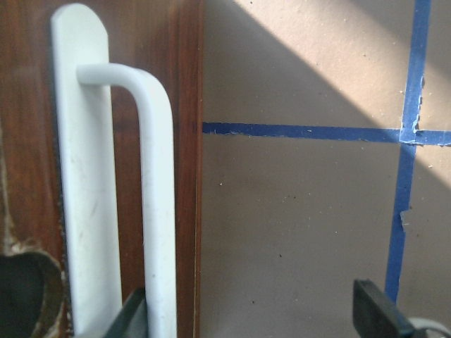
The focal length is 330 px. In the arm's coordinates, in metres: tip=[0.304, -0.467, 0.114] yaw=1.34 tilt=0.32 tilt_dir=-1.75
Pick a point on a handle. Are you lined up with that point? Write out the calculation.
Handle: at (85, 75)
Spot straight below the gripper: (286, 225)
Gap right in the image ≈ -0.051 m
Gap up in the image ≈ 0.099 m
Image right, in the arm's axes = (cos(yaw), sin(yaw)) = (cos(1.34), sin(1.34)) = (0.229, 0.973)
Image up, in the arm's axes = (-sin(yaw), cos(yaw)) = (-0.973, 0.229)
Move = gap right · image right + gap up · image up = -0.051 · (0.229, 0.973) + 0.099 · (-0.973, 0.229) = (-0.108, -0.027) m
Target = tip + move = (0.304, -0.467) + (-0.108, -0.027) = (0.196, -0.494) m
Distance to move = √((-0.108)² + (-0.027)²) = 0.111 m
Lined up (within 0.02 m)? 0.111 ≥ 0.02, so no
